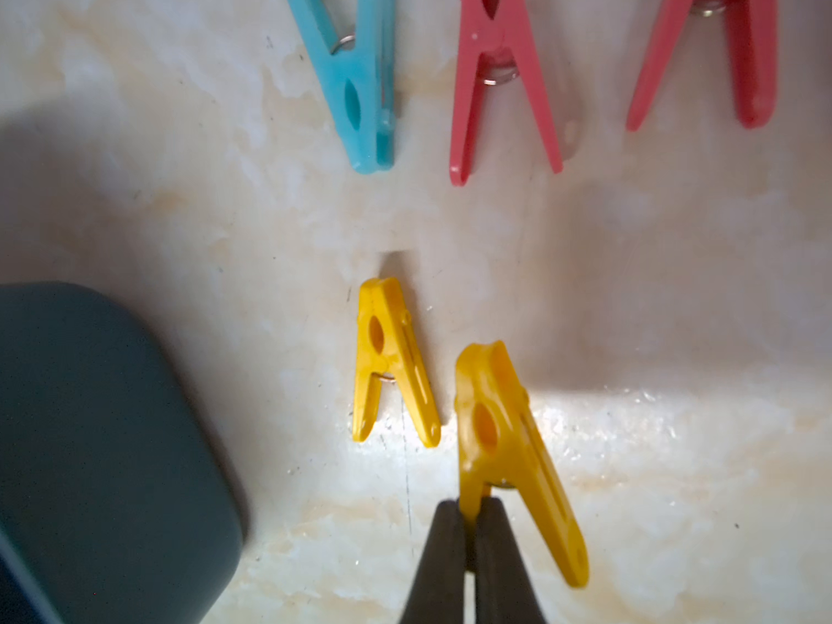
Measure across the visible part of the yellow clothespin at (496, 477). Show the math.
True size ≈ 2.2 cm
Opposite edges: (460, 492), (550, 457)
Size in the image = √((550 − 460)² + (492 − 457)²) = 97 px
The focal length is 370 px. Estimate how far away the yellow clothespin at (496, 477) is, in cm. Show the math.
Depth = focal length × true size ÷ size in the image = 370 × 2.2 ÷ 97 = 8.4 cm
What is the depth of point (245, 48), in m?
0.115
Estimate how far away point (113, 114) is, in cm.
13.1
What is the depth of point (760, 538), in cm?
12.0
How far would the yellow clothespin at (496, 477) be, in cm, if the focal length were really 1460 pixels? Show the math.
Depth = focal length × true size ÷ size in the image = 1460 × 2.2 ÷ 97 = 33.1 cm
